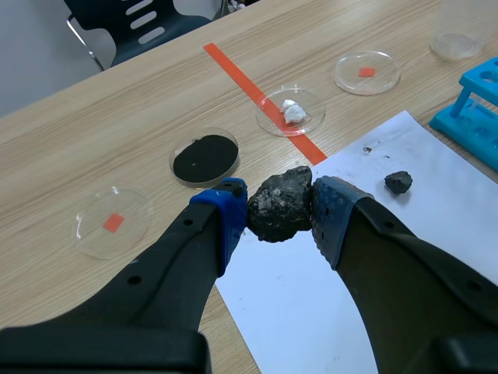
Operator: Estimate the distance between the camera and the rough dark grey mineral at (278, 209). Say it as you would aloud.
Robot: Five inches.
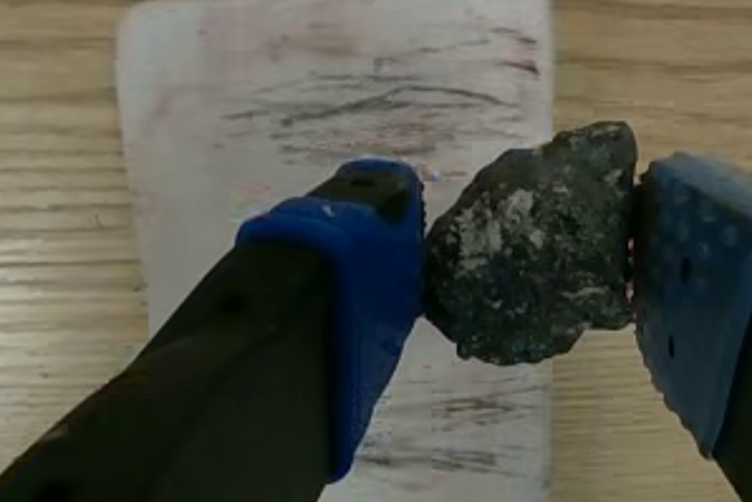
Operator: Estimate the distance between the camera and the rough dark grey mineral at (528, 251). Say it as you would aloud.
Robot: Five inches.
